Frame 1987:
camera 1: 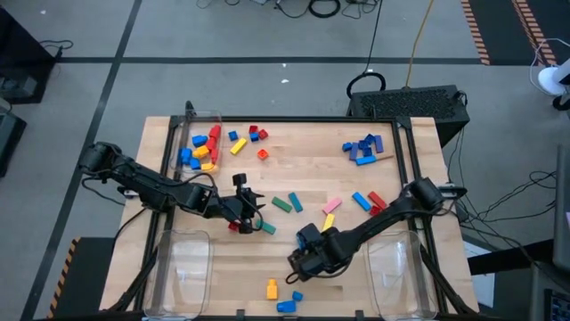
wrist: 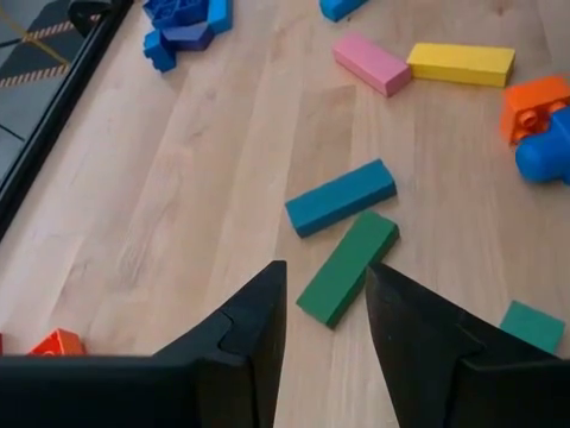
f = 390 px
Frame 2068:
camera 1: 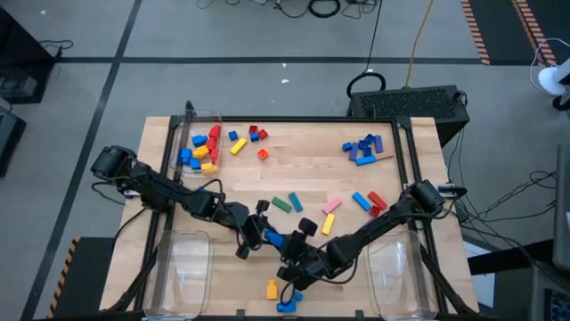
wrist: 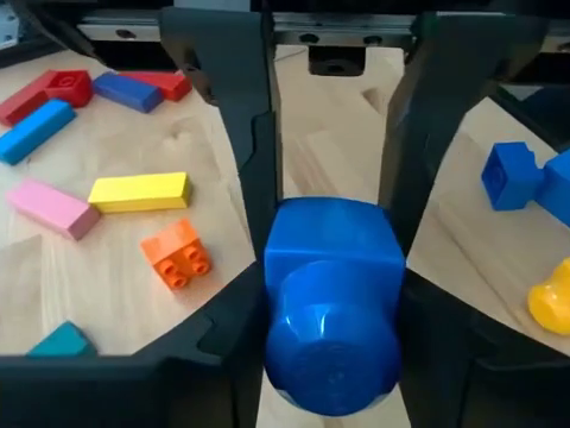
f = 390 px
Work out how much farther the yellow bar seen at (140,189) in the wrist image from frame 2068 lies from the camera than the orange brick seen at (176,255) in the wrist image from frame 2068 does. It's 2.2 inches farther away.
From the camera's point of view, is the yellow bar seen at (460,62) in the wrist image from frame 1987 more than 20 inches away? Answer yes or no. No.
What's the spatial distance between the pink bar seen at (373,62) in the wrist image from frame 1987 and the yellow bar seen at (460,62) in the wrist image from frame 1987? roughly 2.6 inches
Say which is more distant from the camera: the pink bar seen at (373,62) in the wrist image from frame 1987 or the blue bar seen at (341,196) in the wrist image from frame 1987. That would be the pink bar.
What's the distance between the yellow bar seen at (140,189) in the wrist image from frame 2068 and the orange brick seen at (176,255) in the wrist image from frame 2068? About 3.2 inches apart.
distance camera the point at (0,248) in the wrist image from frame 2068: Somewhere near 11.1 inches.
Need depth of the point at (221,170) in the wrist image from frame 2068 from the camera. 12.0 inches, roughly.
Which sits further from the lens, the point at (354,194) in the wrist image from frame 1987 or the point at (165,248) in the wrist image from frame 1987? The point at (165,248) in the wrist image from frame 1987 is the farther one.
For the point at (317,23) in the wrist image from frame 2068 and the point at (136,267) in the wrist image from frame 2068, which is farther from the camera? I'd go with the point at (136,267) in the wrist image from frame 2068.
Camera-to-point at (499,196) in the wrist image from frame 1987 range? It's about 9.1 inches away.
